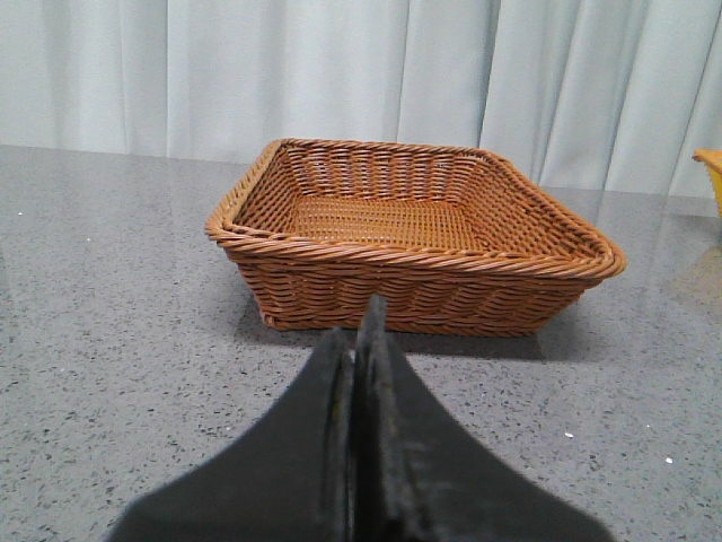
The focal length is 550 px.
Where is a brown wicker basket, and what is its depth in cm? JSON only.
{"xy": [417, 295], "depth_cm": 31.6}
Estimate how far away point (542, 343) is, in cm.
34.9
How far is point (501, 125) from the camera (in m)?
0.761
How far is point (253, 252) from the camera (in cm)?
29.0
